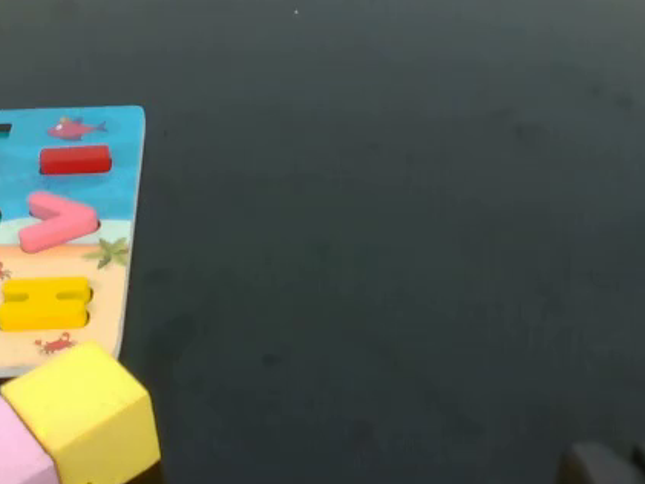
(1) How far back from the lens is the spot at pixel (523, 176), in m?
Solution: Roughly 0.467 m
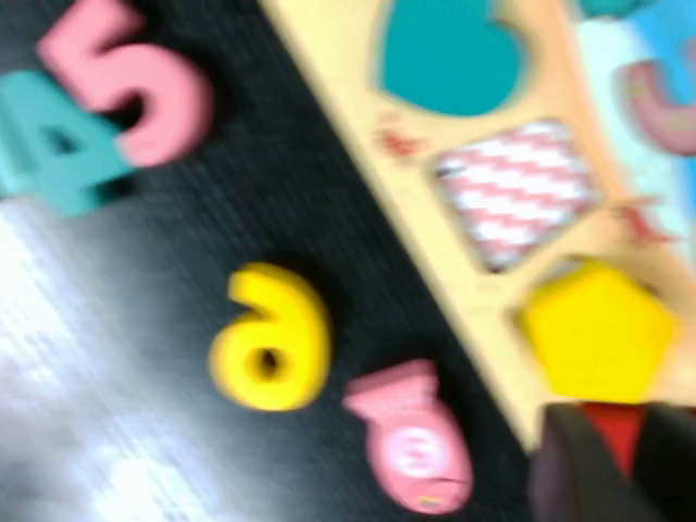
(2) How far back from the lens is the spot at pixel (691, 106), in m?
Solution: Roughly 0.157 m
